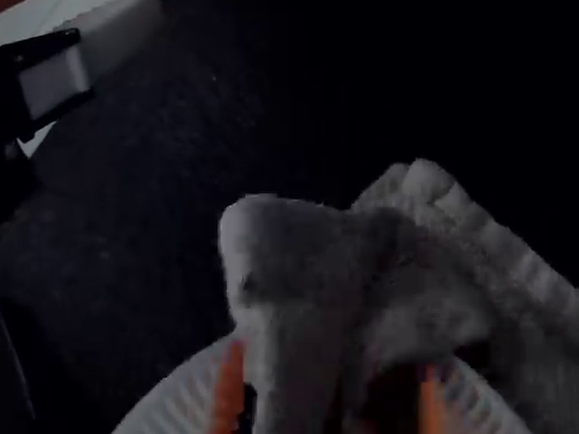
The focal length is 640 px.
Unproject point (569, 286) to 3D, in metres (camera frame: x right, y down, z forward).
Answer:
(0.070, 0.017, 0.146)

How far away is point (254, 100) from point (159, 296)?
0.320 feet

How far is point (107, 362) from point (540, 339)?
8.10 inches

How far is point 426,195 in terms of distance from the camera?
0.181 meters

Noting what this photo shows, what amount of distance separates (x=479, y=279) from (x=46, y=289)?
259 mm

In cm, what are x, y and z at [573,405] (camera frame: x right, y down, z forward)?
(6.7, 4.4, 13.2)

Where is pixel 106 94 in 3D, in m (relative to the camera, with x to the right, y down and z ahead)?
(-0.112, -0.075, 0.368)

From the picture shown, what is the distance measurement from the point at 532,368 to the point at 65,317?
249 millimetres

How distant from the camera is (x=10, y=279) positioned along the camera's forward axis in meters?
0.363

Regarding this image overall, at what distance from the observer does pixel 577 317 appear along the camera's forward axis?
5.56 inches

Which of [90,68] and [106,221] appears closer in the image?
[90,68]

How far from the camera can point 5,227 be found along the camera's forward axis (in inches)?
15.38

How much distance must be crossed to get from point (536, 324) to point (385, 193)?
0.074 m

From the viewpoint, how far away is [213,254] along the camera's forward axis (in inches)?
10.45

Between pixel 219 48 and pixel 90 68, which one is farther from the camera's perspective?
pixel 219 48

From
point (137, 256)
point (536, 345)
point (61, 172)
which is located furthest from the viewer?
point (61, 172)

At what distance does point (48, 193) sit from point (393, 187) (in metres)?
0.245

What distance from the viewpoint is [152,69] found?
348 millimetres

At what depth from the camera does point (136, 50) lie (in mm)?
174

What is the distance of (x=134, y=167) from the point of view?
32.2 centimetres

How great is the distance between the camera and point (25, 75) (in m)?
0.149

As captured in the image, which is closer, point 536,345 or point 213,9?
point 536,345

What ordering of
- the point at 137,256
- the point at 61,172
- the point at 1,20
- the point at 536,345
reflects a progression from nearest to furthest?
the point at 536,345 → the point at 137,256 → the point at 61,172 → the point at 1,20
